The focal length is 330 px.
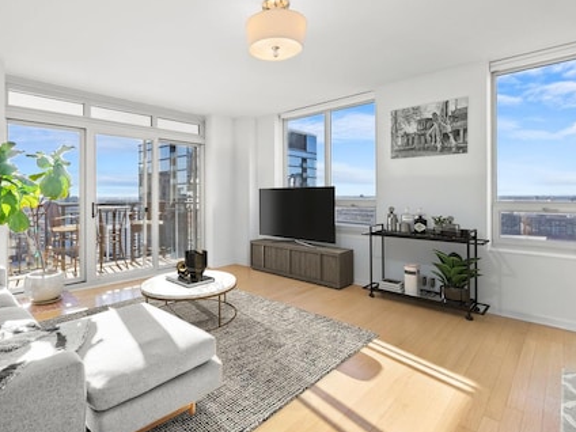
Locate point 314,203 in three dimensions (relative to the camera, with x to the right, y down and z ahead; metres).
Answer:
(0.32, -0.20, 4.79)

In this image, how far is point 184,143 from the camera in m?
5.19

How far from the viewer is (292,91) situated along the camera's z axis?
14.4 ft

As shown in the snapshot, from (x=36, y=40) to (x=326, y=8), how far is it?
246 cm

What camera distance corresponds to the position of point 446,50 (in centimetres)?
335

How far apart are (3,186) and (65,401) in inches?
108

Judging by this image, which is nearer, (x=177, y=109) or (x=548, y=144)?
(x=548, y=144)

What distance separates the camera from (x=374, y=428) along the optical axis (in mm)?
1924

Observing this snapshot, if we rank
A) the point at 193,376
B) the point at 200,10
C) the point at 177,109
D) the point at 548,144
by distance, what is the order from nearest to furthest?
the point at 193,376 → the point at 200,10 → the point at 548,144 → the point at 177,109

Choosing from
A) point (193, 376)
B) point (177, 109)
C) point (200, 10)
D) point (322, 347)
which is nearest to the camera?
point (193, 376)

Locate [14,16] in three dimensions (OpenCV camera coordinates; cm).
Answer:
(-207, -151, 216)

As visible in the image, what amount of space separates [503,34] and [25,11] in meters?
3.85

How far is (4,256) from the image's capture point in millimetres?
3082

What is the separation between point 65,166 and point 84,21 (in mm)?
1651

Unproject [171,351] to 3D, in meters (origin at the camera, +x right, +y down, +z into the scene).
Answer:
(-0.62, 0.70, 1.69)

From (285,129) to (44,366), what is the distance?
16.3 feet

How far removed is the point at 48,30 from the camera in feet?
7.84

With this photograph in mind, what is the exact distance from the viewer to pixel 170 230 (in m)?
5.12

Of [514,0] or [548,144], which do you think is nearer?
[514,0]

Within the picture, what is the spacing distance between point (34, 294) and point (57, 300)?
25 cm

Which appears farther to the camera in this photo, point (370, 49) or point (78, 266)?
point (78, 266)

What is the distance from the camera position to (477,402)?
7.32 feet

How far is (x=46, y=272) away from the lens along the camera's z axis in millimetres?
3450
